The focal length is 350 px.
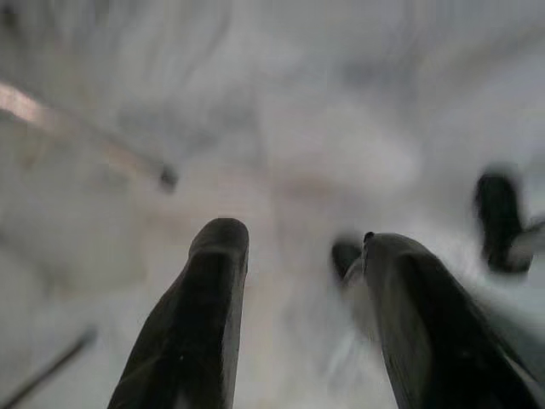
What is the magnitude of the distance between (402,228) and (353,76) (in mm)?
280

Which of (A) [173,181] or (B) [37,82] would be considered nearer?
(A) [173,181]

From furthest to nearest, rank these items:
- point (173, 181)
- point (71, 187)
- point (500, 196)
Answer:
point (71, 187), point (173, 181), point (500, 196)

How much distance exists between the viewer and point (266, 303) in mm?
635

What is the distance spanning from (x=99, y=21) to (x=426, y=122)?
2.478ft

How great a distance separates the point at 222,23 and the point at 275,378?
665mm

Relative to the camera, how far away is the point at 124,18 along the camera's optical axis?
78.1 cm

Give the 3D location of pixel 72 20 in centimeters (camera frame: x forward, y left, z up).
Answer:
(80.9, 48.1, 43.2)

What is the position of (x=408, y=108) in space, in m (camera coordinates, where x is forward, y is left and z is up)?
(0.611, -0.231, 0.169)

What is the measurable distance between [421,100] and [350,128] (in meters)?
0.137

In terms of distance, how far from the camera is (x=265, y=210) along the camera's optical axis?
62.0 cm

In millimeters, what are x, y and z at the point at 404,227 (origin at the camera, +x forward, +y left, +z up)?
(615, -225, -40)

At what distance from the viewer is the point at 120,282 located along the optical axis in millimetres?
773

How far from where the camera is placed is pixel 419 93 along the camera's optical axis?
60.9 centimetres

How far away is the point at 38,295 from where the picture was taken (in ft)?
2.672

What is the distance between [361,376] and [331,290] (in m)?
0.165

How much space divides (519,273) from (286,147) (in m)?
0.425

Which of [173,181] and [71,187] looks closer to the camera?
[173,181]

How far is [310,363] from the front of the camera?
24.87 inches

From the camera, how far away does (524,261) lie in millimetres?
528

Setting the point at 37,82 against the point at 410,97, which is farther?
the point at 37,82

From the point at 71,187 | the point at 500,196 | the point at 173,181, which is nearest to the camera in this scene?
the point at 500,196

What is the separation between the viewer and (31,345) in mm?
803
